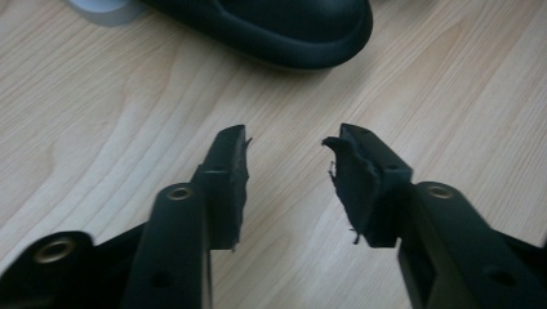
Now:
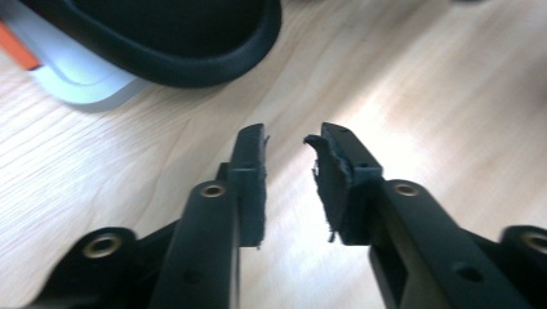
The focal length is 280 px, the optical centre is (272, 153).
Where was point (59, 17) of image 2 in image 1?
out of view
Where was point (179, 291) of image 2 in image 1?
on the gripper
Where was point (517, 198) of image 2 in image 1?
[495, 53]
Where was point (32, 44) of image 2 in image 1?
out of view
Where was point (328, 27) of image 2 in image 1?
out of view
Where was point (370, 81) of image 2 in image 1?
out of view
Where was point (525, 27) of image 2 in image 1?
out of view
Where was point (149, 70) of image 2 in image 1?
out of view
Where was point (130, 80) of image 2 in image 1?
out of view
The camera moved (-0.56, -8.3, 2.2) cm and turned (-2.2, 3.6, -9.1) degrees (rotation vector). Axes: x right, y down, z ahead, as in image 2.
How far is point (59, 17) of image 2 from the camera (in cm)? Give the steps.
Match in image 1: out of view, so can't triangulate
Depth ≈ 12.2 cm
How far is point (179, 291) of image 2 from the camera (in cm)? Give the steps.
Match in image 1: it moves with the camera, so can't triangulate
Depth ≈ 4.9 cm
